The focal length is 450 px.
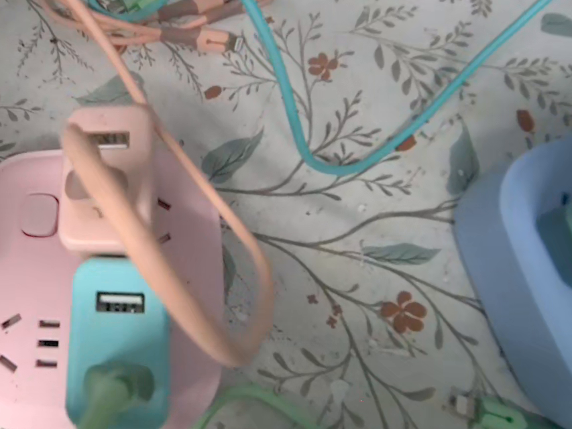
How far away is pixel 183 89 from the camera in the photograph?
0.21m

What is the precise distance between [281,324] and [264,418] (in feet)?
0.11

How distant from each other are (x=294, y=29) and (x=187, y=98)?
60 millimetres

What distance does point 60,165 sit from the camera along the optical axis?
0.16m

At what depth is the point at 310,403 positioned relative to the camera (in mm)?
188

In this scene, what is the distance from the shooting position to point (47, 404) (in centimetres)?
13.5

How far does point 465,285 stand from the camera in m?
0.21

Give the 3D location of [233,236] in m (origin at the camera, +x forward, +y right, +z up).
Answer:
(0.198, -0.023, -0.009)

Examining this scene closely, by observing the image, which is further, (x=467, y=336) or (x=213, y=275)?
(x=467, y=336)

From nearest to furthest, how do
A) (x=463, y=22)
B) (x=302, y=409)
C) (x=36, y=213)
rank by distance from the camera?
1. (x=36, y=213)
2. (x=302, y=409)
3. (x=463, y=22)

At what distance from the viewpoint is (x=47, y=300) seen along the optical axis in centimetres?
14.4

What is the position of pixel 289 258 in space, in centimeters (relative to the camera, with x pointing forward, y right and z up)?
(20.1, -0.1, -1.7)

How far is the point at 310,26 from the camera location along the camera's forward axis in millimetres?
233

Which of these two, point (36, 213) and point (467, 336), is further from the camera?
point (467, 336)

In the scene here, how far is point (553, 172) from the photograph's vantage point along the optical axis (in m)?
0.20

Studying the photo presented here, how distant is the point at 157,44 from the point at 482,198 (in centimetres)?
14.7

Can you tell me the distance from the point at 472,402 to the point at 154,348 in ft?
0.45

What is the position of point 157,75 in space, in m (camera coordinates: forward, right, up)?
(0.210, -0.060, 0.063)

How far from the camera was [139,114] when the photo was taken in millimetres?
122

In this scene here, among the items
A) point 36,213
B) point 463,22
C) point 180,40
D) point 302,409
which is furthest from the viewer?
point 463,22

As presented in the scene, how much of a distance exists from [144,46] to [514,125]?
16.5cm

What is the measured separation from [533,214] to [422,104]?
0.07 m

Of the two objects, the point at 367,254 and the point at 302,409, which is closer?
the point at 302,409
